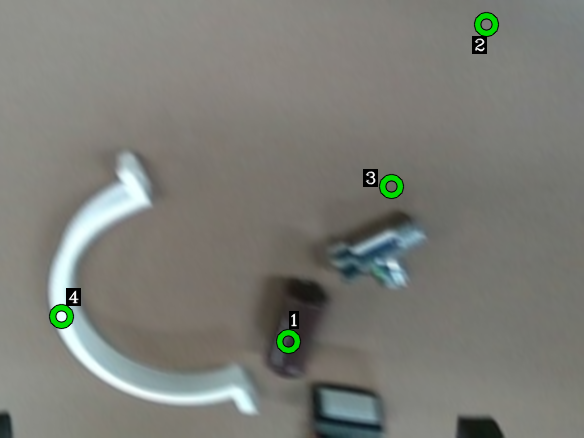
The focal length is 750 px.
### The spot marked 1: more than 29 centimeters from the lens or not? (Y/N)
Y.

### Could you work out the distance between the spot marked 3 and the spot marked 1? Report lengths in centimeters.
12.2

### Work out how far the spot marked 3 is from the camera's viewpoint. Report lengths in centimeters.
47.7

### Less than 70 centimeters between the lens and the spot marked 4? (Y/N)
Y.

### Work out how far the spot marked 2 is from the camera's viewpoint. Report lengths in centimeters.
43.2

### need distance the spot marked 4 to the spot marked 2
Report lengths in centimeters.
31.6

